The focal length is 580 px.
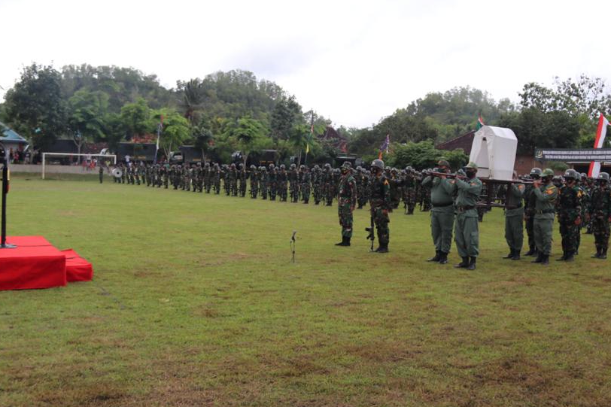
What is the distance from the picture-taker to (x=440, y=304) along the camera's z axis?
7.31 meters

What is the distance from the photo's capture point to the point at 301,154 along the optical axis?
54395 mm

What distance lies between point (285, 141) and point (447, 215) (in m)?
46.9

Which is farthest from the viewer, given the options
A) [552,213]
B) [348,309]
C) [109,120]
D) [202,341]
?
[109,120]

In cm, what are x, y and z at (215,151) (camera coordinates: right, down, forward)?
(-900, -519, 5741)

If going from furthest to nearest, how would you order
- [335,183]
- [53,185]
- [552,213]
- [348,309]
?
[53,185]
[335,183]
[552,213]
[348,309]

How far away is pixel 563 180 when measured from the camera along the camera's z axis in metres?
12.2

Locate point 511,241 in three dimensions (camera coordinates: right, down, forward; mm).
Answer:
(4073, 745, 11550)

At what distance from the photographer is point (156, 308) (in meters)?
6.62

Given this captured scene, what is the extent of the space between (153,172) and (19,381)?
127 feet

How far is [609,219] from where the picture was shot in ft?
41.3

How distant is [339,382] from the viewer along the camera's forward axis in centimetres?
455

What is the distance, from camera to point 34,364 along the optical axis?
15.2ft

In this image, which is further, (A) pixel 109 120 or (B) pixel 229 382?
(A) pixel 109 120

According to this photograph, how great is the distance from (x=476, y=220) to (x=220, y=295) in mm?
4992

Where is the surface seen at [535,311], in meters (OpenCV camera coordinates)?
(2.80, 1.32, 7.13)

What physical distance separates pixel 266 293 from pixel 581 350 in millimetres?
3720

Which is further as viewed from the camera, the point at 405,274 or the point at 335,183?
the point at 335,183

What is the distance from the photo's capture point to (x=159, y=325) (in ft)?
19.4

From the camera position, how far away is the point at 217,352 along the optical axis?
5127mm

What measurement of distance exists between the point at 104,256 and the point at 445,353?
21.9 ft

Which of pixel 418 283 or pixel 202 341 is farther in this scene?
pixel 418 283

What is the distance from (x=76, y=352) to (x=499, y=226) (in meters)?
15.3
